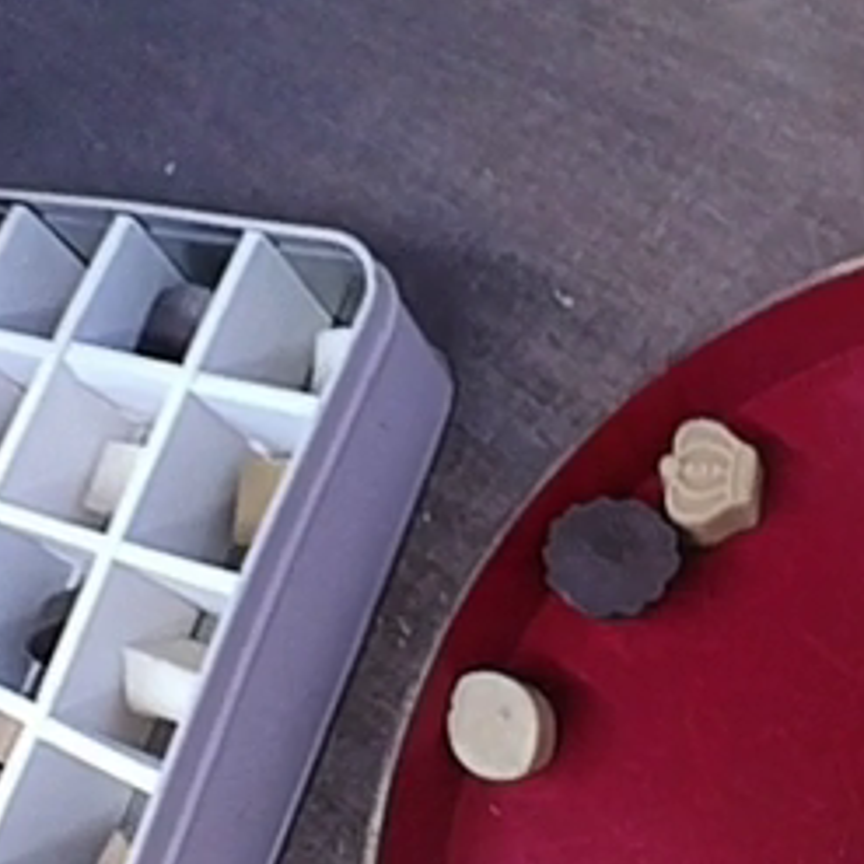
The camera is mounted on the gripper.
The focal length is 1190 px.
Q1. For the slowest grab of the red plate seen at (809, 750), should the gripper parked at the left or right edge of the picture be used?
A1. Left.

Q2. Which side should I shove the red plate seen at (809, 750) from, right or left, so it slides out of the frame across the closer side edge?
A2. Left.

